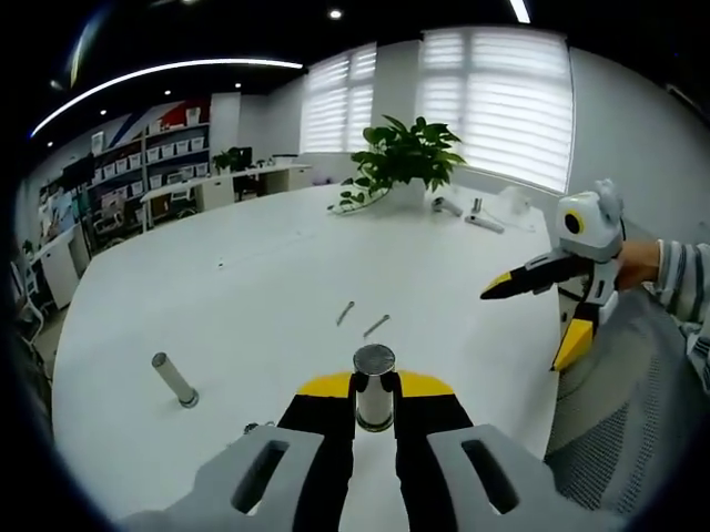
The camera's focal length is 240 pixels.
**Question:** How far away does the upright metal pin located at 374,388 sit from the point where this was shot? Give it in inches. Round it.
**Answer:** 4 inches.

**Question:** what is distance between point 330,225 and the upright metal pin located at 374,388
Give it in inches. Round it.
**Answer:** 23 inches.

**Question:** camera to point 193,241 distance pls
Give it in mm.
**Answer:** 521 millimetres.

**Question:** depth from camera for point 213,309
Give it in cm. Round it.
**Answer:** 29 centimetres.

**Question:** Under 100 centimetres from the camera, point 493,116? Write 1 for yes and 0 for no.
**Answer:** 0

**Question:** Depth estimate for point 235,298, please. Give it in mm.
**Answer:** 326 millimetres.

